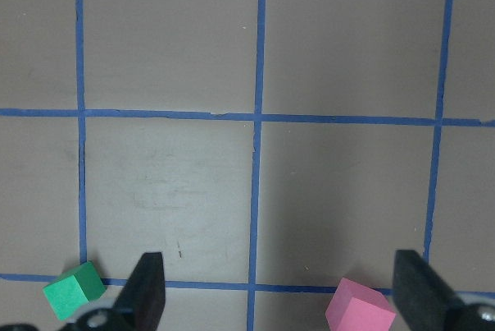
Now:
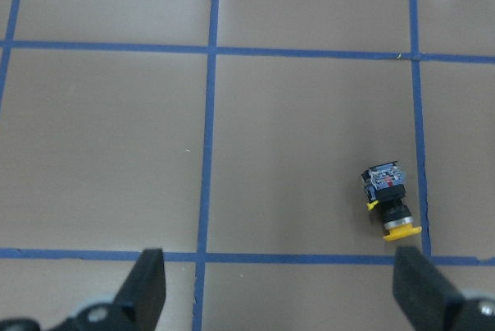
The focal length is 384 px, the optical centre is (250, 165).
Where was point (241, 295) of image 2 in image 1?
[289, 145]
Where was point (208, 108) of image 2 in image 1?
out of view
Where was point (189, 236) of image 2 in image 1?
[248, 101]
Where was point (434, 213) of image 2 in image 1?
[450, 83]
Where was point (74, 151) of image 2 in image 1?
[150, 29]
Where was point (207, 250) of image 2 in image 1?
[262, 112]
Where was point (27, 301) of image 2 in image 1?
[129, 149]
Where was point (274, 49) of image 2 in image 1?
out of view
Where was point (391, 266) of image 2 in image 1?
[408, 125]
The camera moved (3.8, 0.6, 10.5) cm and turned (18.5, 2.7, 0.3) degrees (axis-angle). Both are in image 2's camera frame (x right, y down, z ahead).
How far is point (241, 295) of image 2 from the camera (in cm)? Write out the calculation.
Same point in image 1: (289, 145)
Lens distortion: small
Without the rotation = (289, 145) rotated by (-18.5, -2.7, -0.3) degrees = (272, 271)
Parallax in x = 272 − 241 = 31 px
Pixels from centre = 272 − 250 = 22 px
Depth = (focal length × move right − pixels from centre × move ahead) ÷ parallax = (384 × 3.8 − 22 × 10.5) ÷ 31 = (1459.2 − 231) ÷ 31 = 1228.2 ÷ 31 = 39.6 cm
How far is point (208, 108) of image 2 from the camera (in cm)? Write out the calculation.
Same point in image 1: out of view, so can't triangulate
Estimated depth ≈ 43.8 cm
